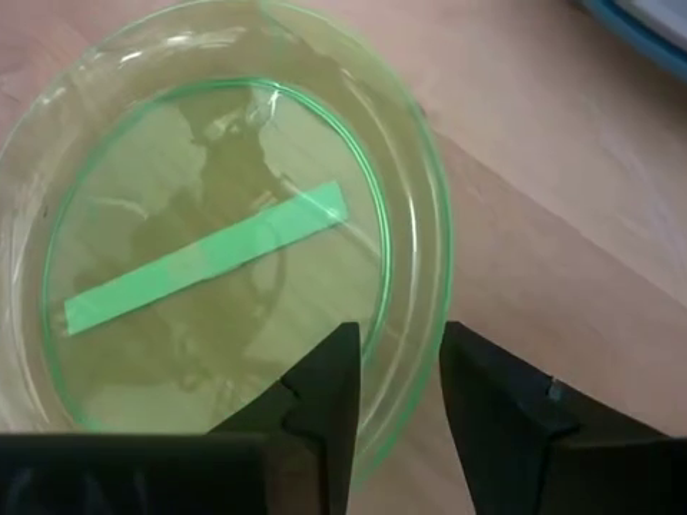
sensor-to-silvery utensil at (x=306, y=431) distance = silvery utensil not visible
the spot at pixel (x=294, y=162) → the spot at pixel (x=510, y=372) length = 8 centimetres
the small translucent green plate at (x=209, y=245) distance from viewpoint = 14 centimetres
